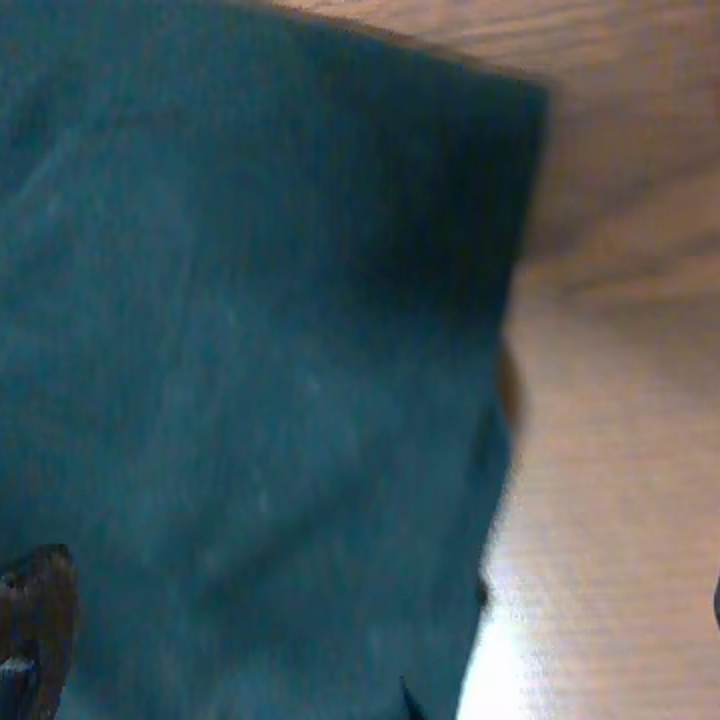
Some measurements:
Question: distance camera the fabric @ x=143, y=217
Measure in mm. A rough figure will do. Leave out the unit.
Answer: 212

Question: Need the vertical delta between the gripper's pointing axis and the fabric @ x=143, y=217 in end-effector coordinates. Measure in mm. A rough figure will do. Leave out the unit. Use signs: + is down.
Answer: -25

